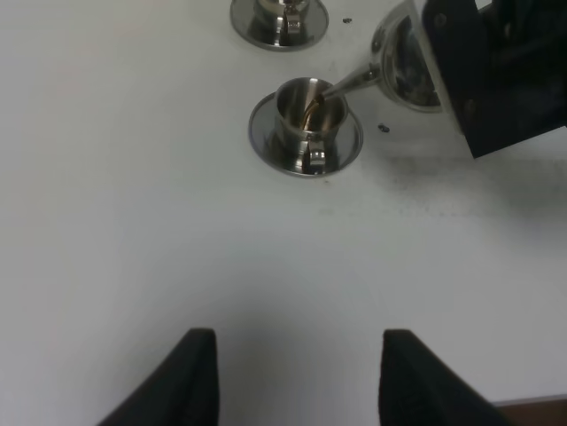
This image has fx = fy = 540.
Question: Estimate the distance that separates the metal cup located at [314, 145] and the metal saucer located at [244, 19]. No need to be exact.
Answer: around 7 inches

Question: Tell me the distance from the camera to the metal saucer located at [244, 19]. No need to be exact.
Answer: around 20 inches

